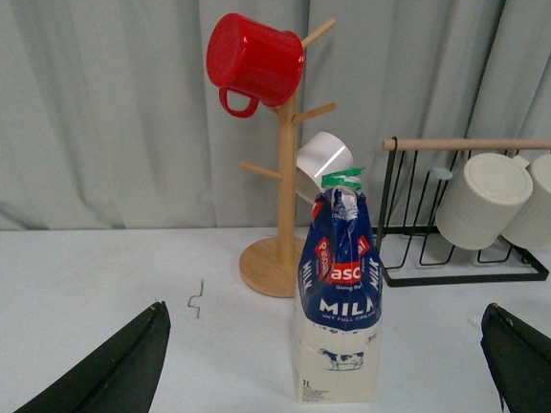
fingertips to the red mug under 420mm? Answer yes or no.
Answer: Yes.
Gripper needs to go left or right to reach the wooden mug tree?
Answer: Left.
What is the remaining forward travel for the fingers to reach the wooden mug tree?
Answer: 345mm.
